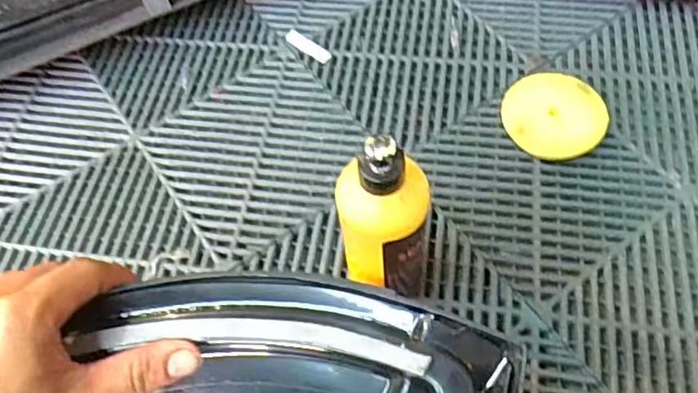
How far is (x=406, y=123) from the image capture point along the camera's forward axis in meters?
0.621

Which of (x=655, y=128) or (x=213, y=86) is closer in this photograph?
(x=655, y=128)

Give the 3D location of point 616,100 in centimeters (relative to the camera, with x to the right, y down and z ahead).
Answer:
(28.2, -10.1, 61.4)

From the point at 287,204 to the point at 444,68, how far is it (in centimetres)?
23.6

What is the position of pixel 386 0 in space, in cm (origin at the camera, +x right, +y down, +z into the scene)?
(4.6, -23.8, 70.7)

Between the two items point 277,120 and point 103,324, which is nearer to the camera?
point 103,324

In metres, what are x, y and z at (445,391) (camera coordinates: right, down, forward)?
(0.046, 0.093, 0.278)

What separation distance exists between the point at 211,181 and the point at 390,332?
0.352 meters

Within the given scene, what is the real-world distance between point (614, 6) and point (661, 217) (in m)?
0.270

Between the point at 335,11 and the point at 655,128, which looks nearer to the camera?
the point at 655,128

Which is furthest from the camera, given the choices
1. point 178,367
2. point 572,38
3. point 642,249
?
point 572,38

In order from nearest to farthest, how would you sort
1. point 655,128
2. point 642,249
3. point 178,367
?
point 178,367 < point 642,249 < point 655,128

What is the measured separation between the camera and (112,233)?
57.6 cm

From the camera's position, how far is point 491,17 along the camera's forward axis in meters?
0.681

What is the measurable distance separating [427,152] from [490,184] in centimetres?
7.2

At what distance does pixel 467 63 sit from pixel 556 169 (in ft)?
0.520

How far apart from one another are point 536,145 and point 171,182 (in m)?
0.369

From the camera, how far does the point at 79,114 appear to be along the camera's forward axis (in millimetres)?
653

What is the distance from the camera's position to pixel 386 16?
2.279 feet

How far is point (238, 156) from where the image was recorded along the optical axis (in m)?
0.611

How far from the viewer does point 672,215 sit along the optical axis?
0.546 m

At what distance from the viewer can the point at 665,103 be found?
0.607 m

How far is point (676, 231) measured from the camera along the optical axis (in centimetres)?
53.9
